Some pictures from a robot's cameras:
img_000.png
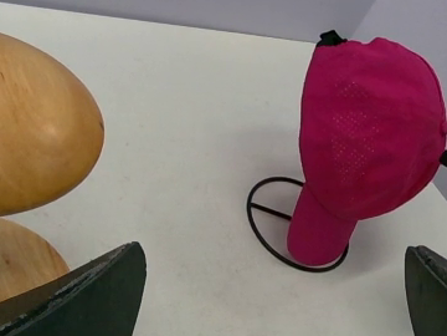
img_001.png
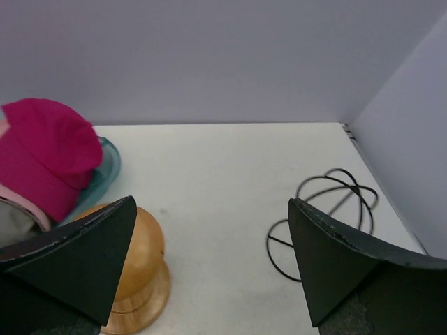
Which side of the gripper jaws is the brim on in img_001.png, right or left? left
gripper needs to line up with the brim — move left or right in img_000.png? right
